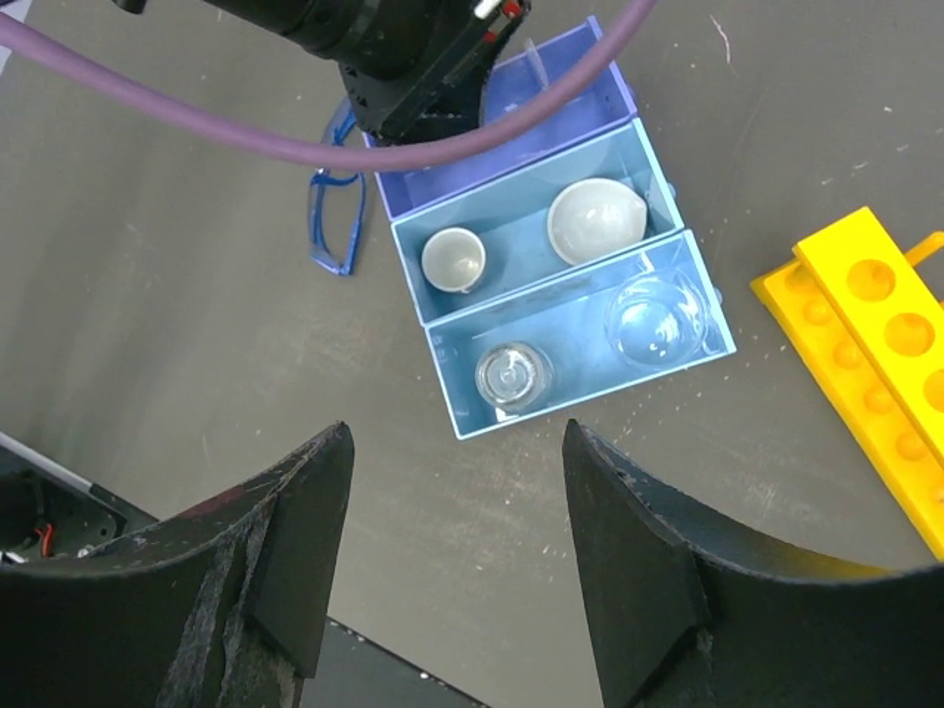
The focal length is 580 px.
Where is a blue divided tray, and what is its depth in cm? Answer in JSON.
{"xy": [558, 316], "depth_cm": 41.6}
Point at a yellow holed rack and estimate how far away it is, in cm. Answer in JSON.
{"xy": [860, 317], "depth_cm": 28.7}
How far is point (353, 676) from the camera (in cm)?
41.8
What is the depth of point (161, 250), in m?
0.51
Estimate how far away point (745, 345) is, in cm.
38.5
